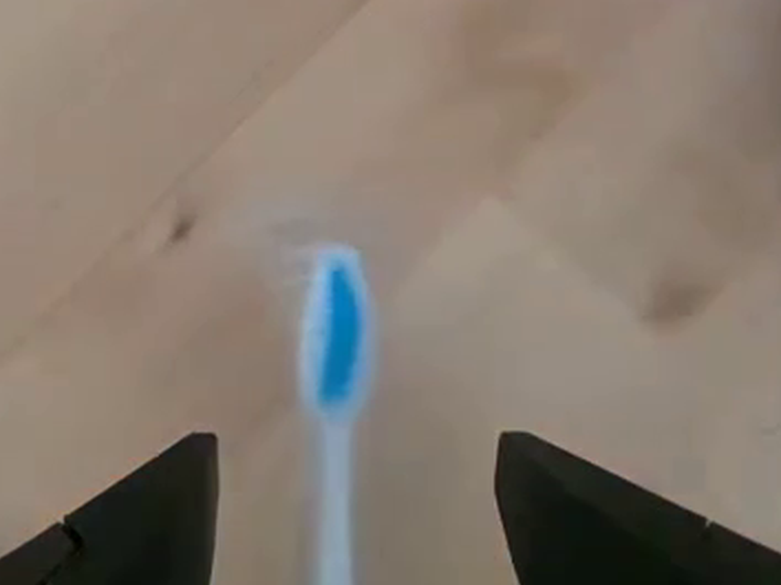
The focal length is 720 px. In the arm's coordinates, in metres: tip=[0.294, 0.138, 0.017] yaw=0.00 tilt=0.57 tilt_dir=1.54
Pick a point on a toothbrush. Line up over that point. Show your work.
Toothbrush: pixel (334, 349)
Going straight down, the gripper lands at: (340, 463)
Offset right in the image: about 0.000 m
Offset up in the image: about 0.022 m
Image right, in the arm's axes = (cos(yaw), sin(yaw)) = (cos(0.00), sin(0.00)) = (1.000, 0.000)
Image up, in the arm's axes = (-sin(yaw), cos(yaw)) = (0.000, 1.000)
Move = offset right * image right + offset up * image up = 0.000 * (1.000, 0.000) + 0.022 * (0.000, 1.000) = (0.000, 0.022) m
Target = tip + move = (0.294, 0.138) + (0.000, 0.022) = (0.294, 0.160) m
Distance to move = sqrt(0.000^2 + 0.022^2) = 0.022 m
Already lined up (within 0.02 m)? 0.022 >= 0.02, so no
